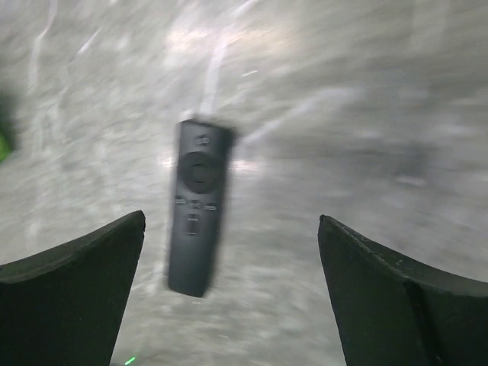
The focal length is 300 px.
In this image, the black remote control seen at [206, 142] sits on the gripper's left.
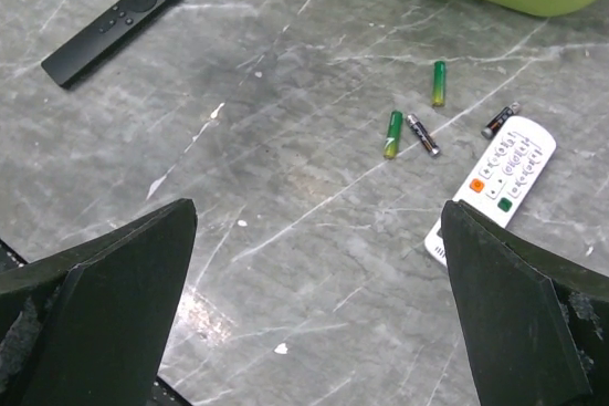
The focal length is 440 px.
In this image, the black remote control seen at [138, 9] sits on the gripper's left.
